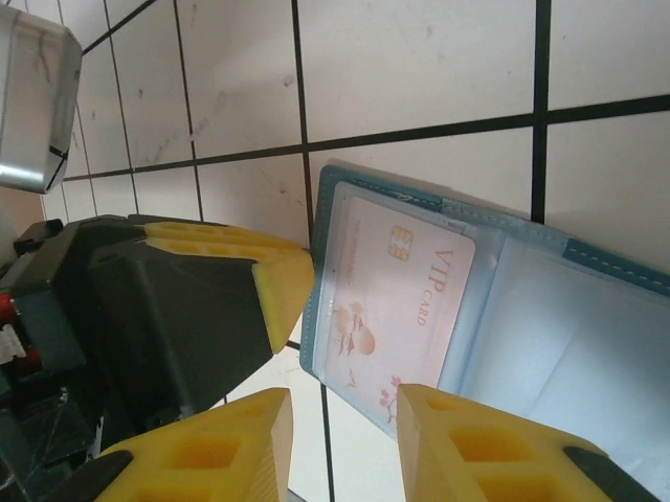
### From this vantage point, how far off is pixel x=366, y=165?
16.5 centimeters

### How far back from the lens is pixel x=46, y=295?
9.7 centimeters

### Depth to the card holder at x=587, y=261, please.
11.5 centimeters

### I'd like to know the distance between pixel x=46, y=295 and the card holder at x=587, y=261.
14.1 centimeters

### How far apart, point to point, are pixel x=186, y=373 and pixel x=357, y=62?
12.8 centimeters

### Can you tell how far pixel x=611, y=121 is from the camera?
10.7 centimeters

